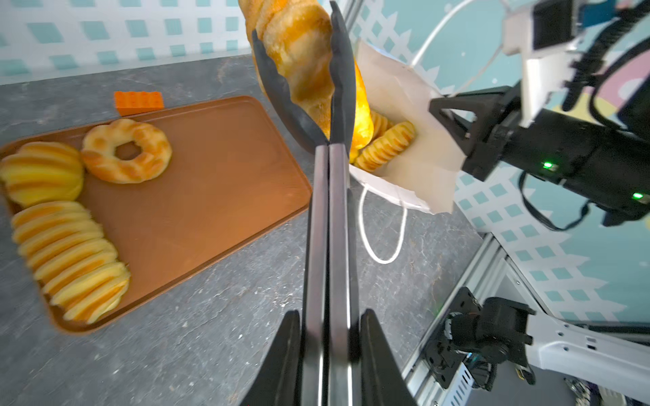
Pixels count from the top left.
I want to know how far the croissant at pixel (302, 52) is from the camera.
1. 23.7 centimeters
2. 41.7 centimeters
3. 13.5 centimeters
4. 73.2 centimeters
3. 13.5 centimeters

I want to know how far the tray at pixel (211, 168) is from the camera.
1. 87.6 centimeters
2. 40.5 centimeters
2. 40.5 centimeters

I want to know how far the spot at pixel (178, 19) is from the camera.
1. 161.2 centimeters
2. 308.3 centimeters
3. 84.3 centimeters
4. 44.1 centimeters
4. 44.1 centimeters

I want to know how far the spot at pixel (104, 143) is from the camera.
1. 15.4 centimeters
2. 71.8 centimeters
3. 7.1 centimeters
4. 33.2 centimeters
4. 33.2 centimeters

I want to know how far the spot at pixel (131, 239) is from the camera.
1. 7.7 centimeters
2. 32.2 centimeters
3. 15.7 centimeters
2. 32.2 centimeters

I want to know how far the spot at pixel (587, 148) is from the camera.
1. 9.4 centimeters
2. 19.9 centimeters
2. 19.9 centimeters

